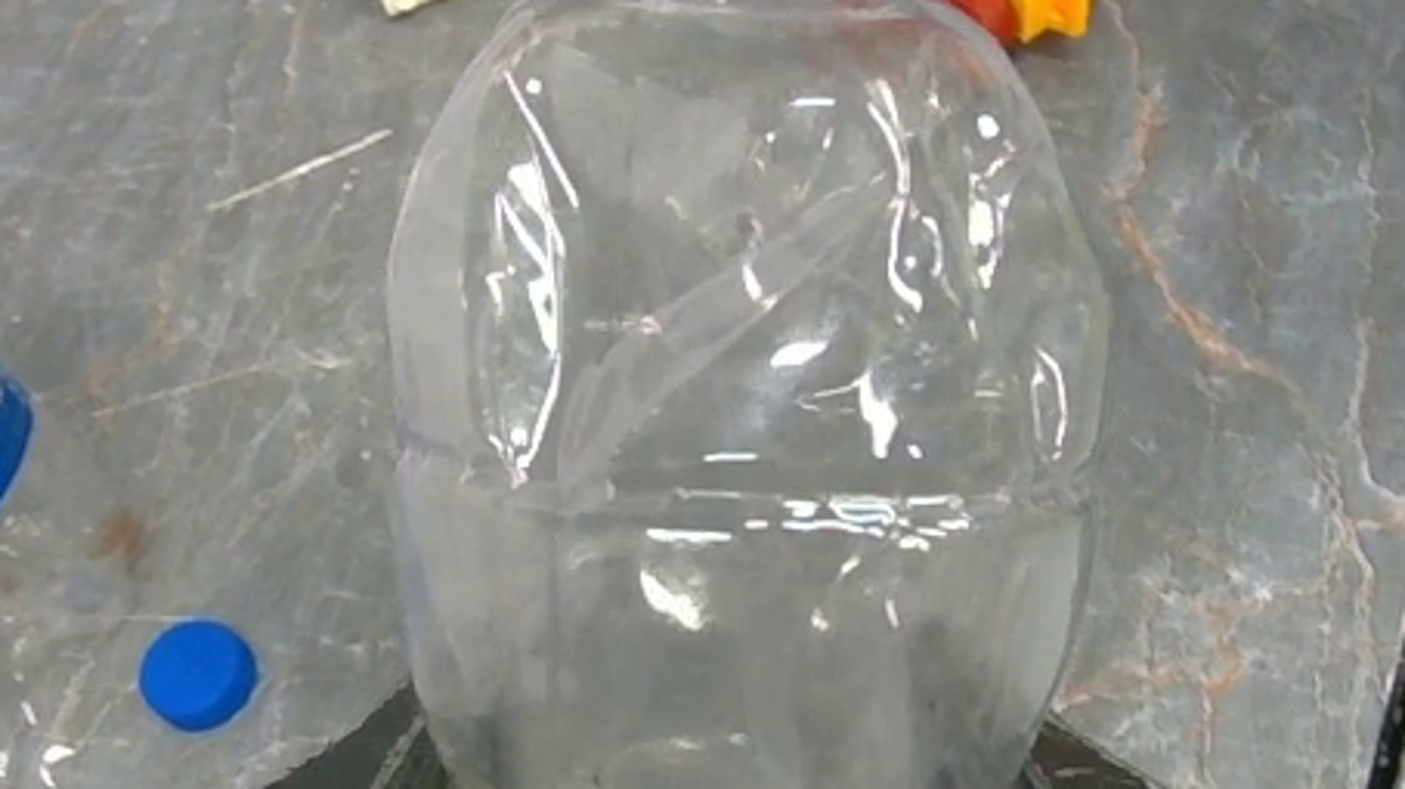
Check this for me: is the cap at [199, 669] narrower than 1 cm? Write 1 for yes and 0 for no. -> 0
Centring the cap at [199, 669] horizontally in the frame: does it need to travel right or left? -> right
